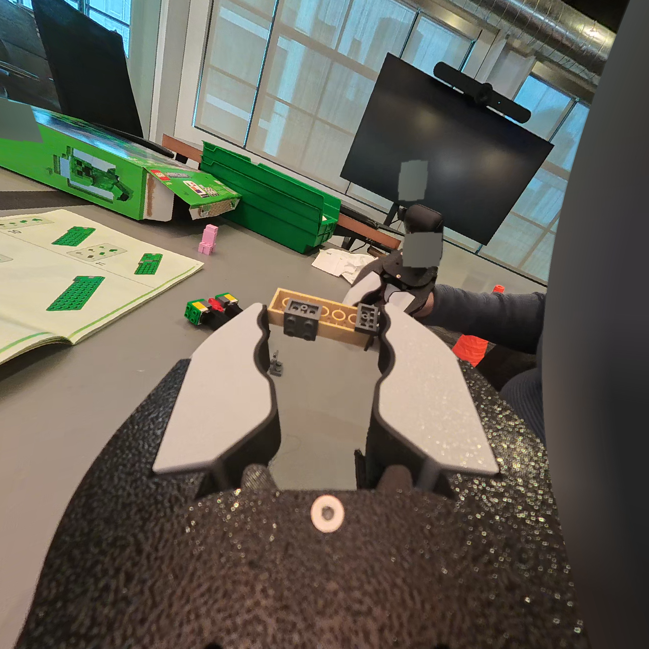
Say how far the tan brick at <338, 328> is from point <5, 342>. I need it in mm. -> 182
the tan brick at <338, 328> further from lens than the grey table at <105, 404>
(yes/no) -> no
Please compute the straight-line distance between point <387, 292> and the grey table at <105, 404>. I need it in mm. -> 328
what depth is point <234, 120> at
I need it in mm. -> 3593
Tell me how far into the scene point <5, 342> sits, measured from the camera. I need it in mm. -> 148
From where this photo was taken, how far away is point <132, 451>, in mm? -> 64
